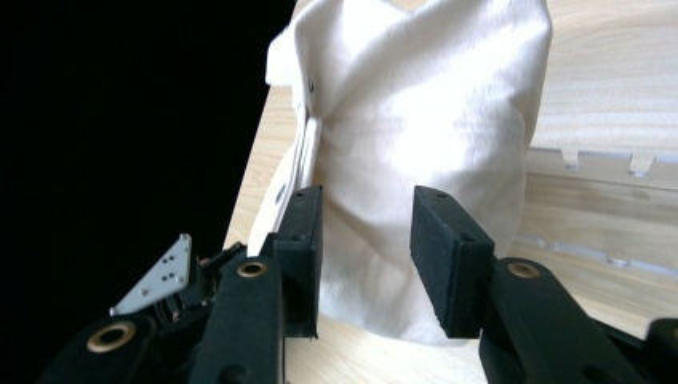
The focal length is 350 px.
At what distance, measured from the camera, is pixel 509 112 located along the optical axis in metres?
0.152

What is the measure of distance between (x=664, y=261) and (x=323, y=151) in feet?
0.832

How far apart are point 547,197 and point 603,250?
0.056m

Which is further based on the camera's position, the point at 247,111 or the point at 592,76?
the point at 247,111

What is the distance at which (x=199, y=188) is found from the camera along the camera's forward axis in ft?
3.911

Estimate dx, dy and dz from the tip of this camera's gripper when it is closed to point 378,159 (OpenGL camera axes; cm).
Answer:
(1.1, 2.2, -5.7)

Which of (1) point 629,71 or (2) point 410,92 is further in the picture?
(1) point 629,71

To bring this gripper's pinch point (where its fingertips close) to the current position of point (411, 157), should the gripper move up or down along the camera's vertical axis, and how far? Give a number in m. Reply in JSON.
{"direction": "up", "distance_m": 0.023}

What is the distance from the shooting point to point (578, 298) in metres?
0.269

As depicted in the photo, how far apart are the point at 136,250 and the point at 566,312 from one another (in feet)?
4.030

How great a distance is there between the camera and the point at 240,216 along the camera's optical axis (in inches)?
23.43

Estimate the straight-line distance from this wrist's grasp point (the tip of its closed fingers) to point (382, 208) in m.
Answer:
0.059

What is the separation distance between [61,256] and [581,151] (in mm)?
1177

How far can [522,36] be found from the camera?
144mm

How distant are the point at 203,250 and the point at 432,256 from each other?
4.185ft

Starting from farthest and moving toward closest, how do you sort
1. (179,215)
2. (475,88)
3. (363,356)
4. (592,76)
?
(179,215)
(363,356)
(592,76)
(475,88)

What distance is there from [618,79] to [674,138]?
0.209 feet

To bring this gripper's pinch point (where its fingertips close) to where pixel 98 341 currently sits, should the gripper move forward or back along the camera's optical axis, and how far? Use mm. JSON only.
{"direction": "back", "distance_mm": 55}

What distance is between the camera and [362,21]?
0.495 ft

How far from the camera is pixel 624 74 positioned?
0.921ft

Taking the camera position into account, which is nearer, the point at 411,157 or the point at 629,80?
the point at 411,157

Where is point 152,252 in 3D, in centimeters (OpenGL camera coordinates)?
(-59.7, -19.4, -111.3)

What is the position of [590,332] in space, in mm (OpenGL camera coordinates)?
(40, -22, -55)

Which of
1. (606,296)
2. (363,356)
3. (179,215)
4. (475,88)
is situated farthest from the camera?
(179,215)

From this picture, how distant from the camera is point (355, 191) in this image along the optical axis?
17.1 cm

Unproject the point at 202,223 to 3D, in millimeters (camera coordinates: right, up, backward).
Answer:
(-478, -111, -1218)

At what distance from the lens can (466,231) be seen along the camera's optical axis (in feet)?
0.249
